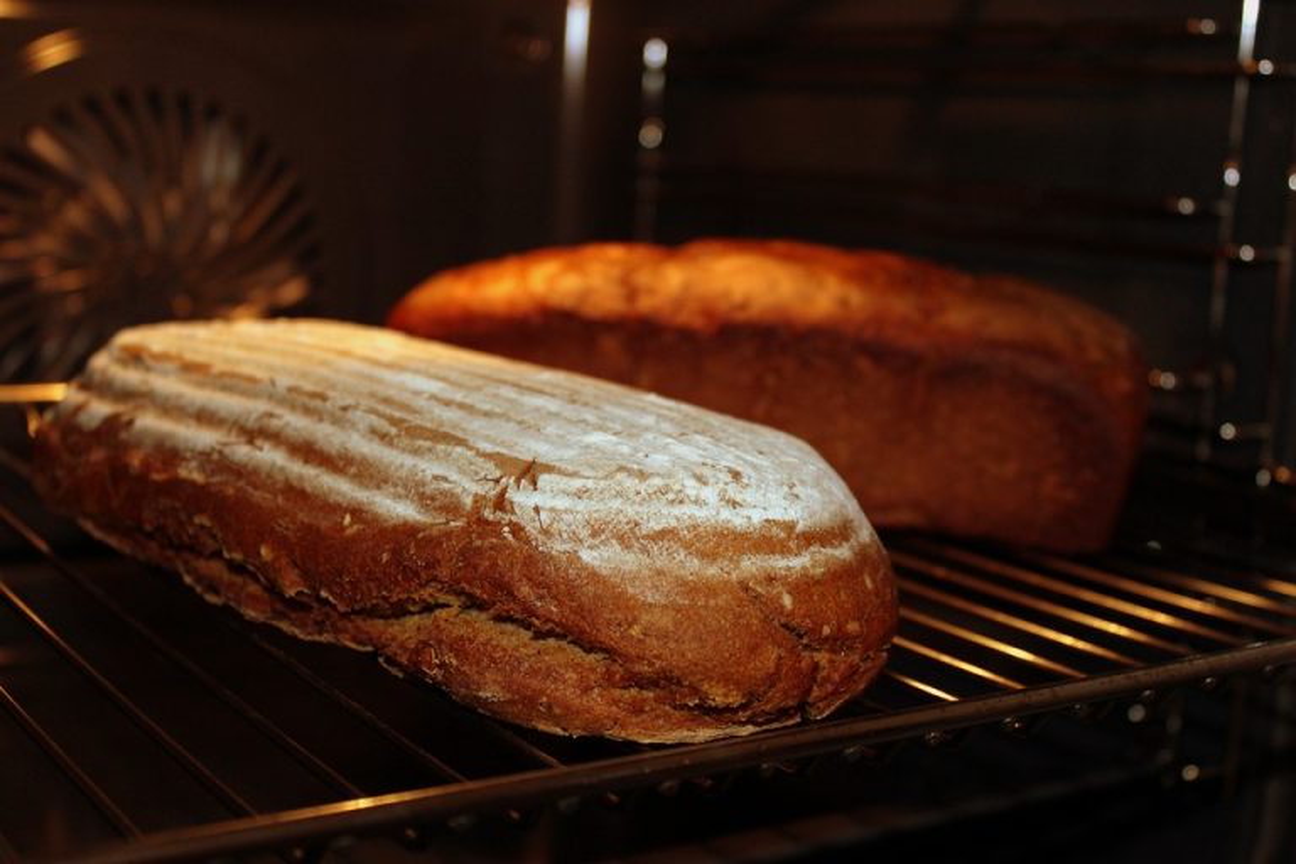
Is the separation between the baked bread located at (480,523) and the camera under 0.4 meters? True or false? False
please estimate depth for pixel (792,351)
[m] Approx. 0.961 meters
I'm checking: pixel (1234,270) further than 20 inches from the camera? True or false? True
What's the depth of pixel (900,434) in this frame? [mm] Approx. 952 millimeters
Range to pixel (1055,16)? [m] Approx. 0.984 meters
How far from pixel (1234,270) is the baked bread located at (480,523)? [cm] Approx. 34.1 centimeters
